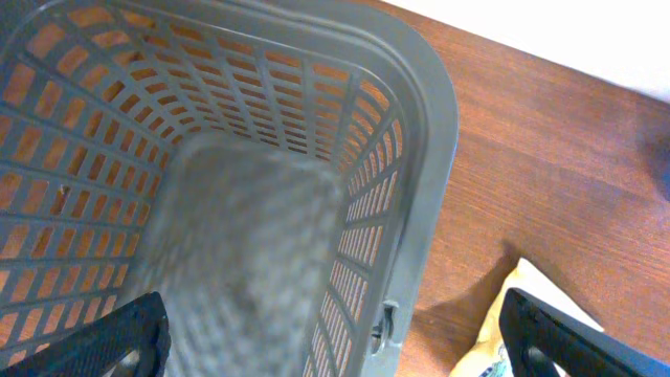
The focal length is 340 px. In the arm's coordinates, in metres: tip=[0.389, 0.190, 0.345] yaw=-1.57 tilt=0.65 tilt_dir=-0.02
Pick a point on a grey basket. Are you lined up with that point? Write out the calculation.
Grey basket: at (310, 78)
Where the gripper would land, going straight down: (331, 268)
Error right in the picture ~ -0.017 m
Error up in the picture ~ 0.139 m
Picture right, in the arm's axes = (cos(yaw), sin(yaw)) = (cos(-1.57), sin(-1.57)) = (0.001, -1.000)
Picture up, in the arm's axes = (-sin(yaw), cos(yaw)) = (1.000, 0.001)
Move = error right * picture right + error up * picture up = -0.017 * (0.001, -1.000) + 0.139 * (1.000, 0.001) = (0.139, 0.017) m
New position = tip + move = (0.389, 0.190) + (0.139, 0.017) = (0.528, 0.207) m
Distance to move = sqrt(0.139**2 + 0.017**2) = 0.140 m
Lined up (within 0.02 m)? 0.140 >= 0.02, so no
